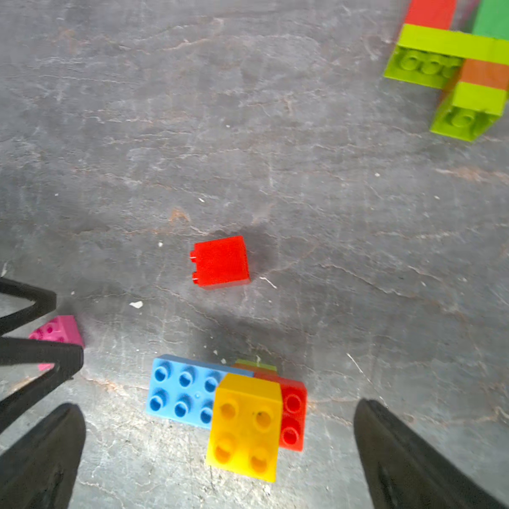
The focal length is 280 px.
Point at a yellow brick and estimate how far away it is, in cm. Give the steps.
Location: (242, 448)
Edges: (212, 422), (279, 431)
Size in pixels = √((279 − 212)² + (431 − 422)²) = 68 px
True size ≈ 3.1 cm
Distance = focal length × true size ÷ size in pixels = 280 × 3.1 ÷ 68 = 12.8 cm
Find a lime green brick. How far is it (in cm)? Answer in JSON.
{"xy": [471, 108], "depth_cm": 20.4}
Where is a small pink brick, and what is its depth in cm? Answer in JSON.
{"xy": [61, 331], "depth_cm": 23.9}
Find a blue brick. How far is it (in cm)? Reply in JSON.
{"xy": [185, 380], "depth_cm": 17.7}
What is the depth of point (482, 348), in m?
0.202
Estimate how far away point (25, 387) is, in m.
0.154
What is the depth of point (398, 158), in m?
0.237
